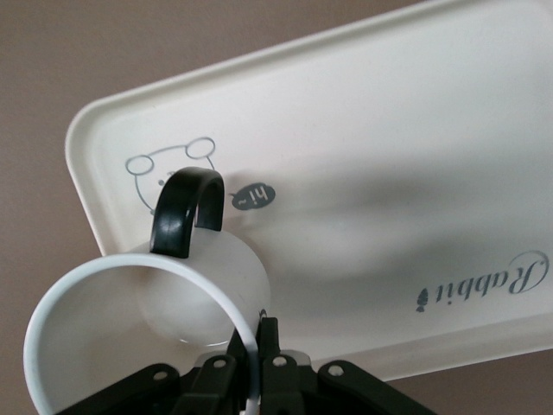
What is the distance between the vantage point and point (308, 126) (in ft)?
0.665

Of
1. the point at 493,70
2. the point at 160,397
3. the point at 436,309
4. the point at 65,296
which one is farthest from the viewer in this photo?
the point at 436,309

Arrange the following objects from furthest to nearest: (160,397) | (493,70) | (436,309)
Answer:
(436,309) > (493,70) > (160,397)

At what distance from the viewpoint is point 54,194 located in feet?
0.723

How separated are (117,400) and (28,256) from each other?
0.186 meters

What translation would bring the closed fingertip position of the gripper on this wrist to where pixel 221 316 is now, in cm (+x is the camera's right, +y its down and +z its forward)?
(-2.4, 0.0, 3.3)

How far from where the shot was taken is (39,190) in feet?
0.723

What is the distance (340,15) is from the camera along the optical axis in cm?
19.1

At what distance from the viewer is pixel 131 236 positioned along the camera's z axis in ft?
0.727

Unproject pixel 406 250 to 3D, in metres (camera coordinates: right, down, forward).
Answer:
(0.082, 0.025, 0.216)

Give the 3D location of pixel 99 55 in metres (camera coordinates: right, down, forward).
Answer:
(-0.109, -0.094, 0.201)

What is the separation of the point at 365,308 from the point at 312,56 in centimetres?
16.4

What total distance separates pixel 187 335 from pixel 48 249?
4.63 inches

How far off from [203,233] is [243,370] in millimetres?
70

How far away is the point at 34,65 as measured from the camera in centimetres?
20.4

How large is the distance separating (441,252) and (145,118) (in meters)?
0.205

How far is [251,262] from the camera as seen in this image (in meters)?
0.174

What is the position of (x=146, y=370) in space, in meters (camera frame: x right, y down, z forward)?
(-0.044, 0.053, 0.111)

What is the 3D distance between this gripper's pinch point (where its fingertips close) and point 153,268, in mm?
73

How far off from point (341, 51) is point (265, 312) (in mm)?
152

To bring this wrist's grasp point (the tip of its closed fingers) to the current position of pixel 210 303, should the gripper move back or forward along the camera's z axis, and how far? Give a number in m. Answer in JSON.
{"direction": "forward", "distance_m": 0.030}

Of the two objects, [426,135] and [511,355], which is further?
[511,355]

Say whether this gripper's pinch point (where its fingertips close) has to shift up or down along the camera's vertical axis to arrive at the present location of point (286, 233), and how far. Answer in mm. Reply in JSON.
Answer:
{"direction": "up", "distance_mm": 48}

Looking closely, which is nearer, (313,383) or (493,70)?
(313,383)

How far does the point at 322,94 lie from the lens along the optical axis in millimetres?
198

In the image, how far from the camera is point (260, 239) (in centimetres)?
21.9

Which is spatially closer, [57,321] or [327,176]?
[57,321]
